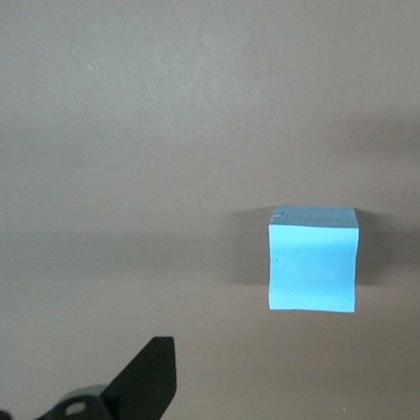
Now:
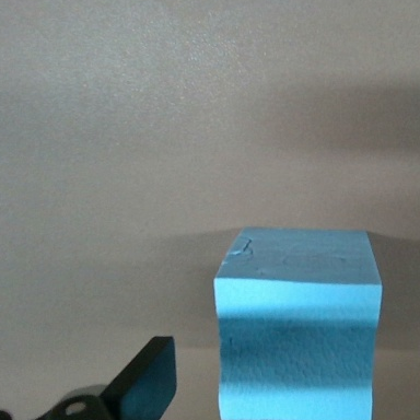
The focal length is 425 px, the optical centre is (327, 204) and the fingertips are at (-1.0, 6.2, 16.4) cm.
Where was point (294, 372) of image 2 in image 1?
[311, 279]
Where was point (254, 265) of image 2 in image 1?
[289, 220]
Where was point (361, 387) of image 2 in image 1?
[347, 287]
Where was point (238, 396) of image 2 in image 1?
[280, 294]
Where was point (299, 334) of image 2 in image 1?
[314, 256]
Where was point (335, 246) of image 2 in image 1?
[334, 214]
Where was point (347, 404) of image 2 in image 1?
[340, 299]
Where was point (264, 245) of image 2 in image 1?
[292, 213]
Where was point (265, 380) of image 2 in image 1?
[294, 283]
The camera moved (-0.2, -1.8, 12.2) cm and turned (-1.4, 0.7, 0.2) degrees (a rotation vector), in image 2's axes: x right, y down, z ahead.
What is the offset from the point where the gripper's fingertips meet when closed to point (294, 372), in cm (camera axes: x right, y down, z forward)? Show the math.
Same point in image 1: (311, 279)
Lens distortion: small
Without the rotation = (311, 279) rotated by (1.4, -0.7, -0.2) degrees = (306, 268)
Disparity in y = 268 − 372 = -104 px
Pixels from centre = 268 − 204 = 64 px
Depth = (focal length × move down − pixels from centre × move ahead) / disparity = (425 × (-1.8) − 64 × 12.2) / (-104) = (-765 − 780.8) / (-104) = -1545.8 / (-104) = 14.9 cm
Right of the camera = (x − centre x) × depth / focal length = (294 − 327) × 14.9 / 425 = -1.2 cm
Down from the camera = (y − centre y) × depth / focal length = (372 − 204) × 14.9 / 425 = 5.9 cm
Offset = (right, down, depth) − fingertips = (-1.2, 5.9, 14.9) − (-1.0, 6.2, 16.4) = (-0.2, -0.3, -1.5) cm
Between the fingers? yes
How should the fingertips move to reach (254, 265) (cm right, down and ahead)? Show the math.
Same point in image 1: (289, 220)
Lens distortion: small
Without the rotation = (289, 220) rotated by (1.4, -0.7, -0.2) degrees = (284, 210)
Disparity in y = 210 − 265 = -55 px
Pixels from centre = 210 − 204 = 6 px
Depth = (focal length × move down − pixels from centre × move ahead) / disparity = (425 × (-1.8) − 6 × 12.2) / (-55) = (-765 − 73.2) / (-55) = -838.2 / (-55) = 15.2 cm
Right of the camera = (x − centre x) × depth / focal length = (254 − 327) × 15.2 / 425 = -2.6 cm
Down from the camera = (y − centre y) × depth / focal length = (265 − 204) × 15.2 / 425 = 2.2 cm
Offset = (right, down, depth) − fingertips = (-2.6, 2.2, 15.2) − (-1.0, 6.2, 16.4) = (-1.6, -4.0, -1.2) cm
Between the fingers? no
